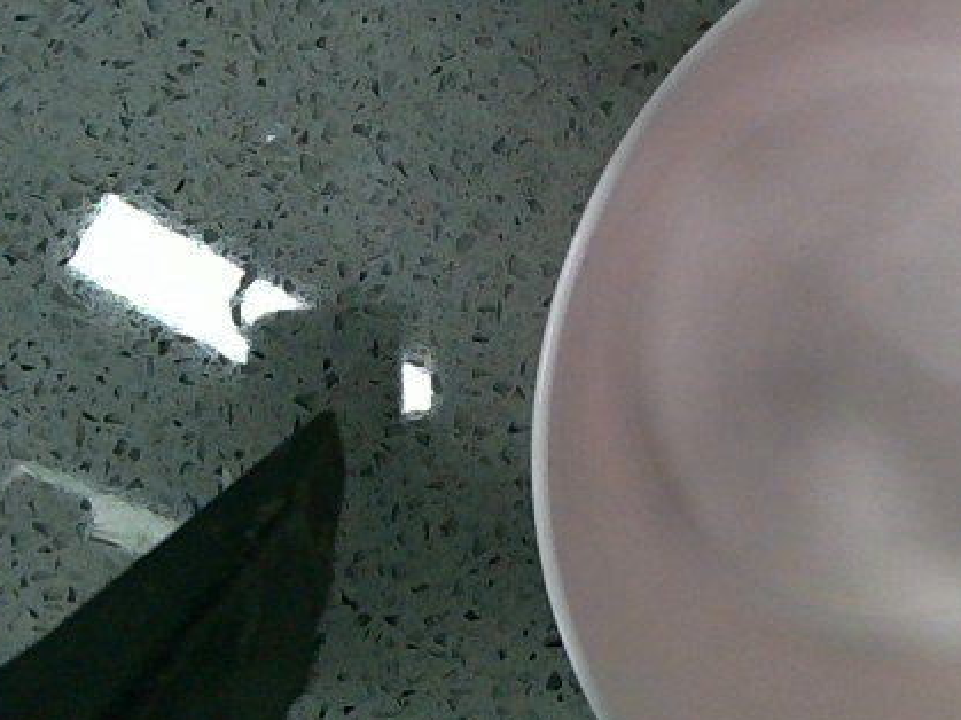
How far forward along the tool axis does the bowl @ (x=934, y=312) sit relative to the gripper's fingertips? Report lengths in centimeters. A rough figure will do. 4 centimeters from the fingertips.
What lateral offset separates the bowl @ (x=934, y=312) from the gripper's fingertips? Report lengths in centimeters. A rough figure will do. It's 4 centimeters right.
